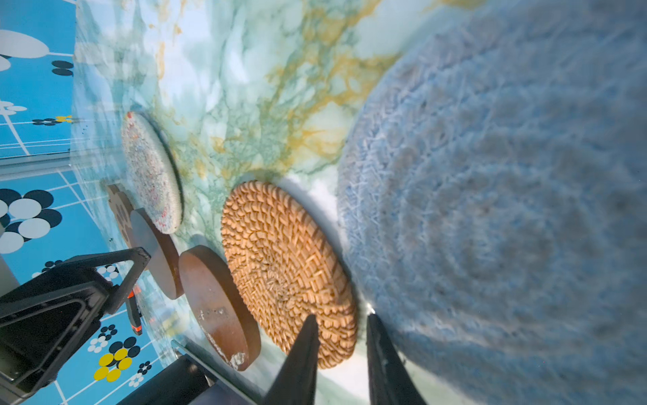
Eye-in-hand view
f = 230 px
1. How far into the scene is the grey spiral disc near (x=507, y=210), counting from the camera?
~2.2 inches
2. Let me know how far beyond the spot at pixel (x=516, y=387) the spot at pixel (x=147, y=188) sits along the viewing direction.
~5.9 inches
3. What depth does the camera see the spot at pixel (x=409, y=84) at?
~2.3 inches
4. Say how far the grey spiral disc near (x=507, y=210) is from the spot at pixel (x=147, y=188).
~11.0 inches
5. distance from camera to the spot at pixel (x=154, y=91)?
~6.5 inches
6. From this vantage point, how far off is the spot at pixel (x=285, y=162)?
~4.1 inches
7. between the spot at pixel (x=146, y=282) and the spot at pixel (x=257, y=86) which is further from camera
the spot at pixel (x=146, y=282)
